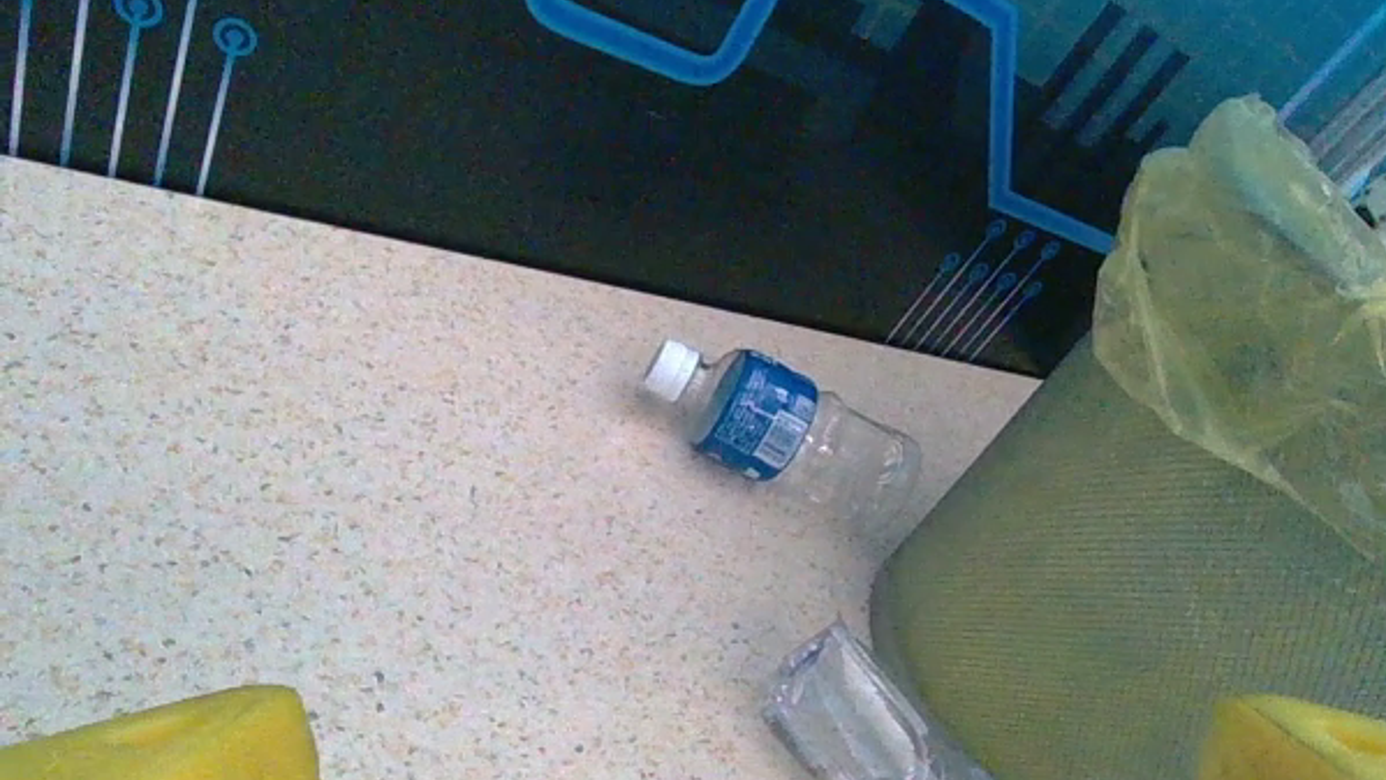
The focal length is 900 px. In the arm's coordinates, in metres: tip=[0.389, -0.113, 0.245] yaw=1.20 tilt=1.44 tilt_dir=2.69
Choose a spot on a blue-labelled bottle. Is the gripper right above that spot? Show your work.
Blue-labelled bottle: pixel (764, 417)
Spot straight below the gripper: below the image
Gap right in the image: about 0.108 m
Gap up in the image: about 0.332 m
Image right, in the arm's axes = (cos(yaw), sin(yaw)) = (cos(1.20), sin(1.20)) = (0.362, 0.932)
Image up, in the arm's axes = (-sin(yaw), cos(yaw)) = (-0.932, 0.362)
Move = gap right * image right + gap up * image up = 0.108 * (0.362, 0.932) + 0.332 * (-0.932, 0.362) = (-0.270, 0.221) m
Target = tip + move = (0.389, -0.113) + (-0.270, 0.221) = (0.119, 0.108) m
Distance to move = sqrt((-0.270)^2 + 0.221^2) = 0.349 m
Lined up (within 0.02 m)? 0.349 >= 0.02, so no
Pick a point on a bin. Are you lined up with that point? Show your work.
Bin: pixel (1111, 593)
Spot straight below the gripper: below the image
Gap right in the image: about 0.225 m
Gap up in the image: about 0.200 m
Image right, in the arm's axes = (cos(yaw), sin(yaw)) = (cos(1.20), sin(1.20)) = (0.362, 0.932)
Image up, in the arm's axes = (-sin(yaw), cos(yaw)) = (-0.932, 0.362)
Move = gap right * image right + gap up * image up = 0.225 * (0.362, 0.932) + 0.200 * (-0.932, 0.362) = (-0.105, 0.282) m
Target = tip + move = (0.389, -0.113) + (-0.105, 0.282) = (0.284, 0.169) m
Distance to move = sqrt((-0.105)^2 + 0.282^2) = 0.301 m
Lined up (within 0.02 m)? 0.301 >= 0.02, so no
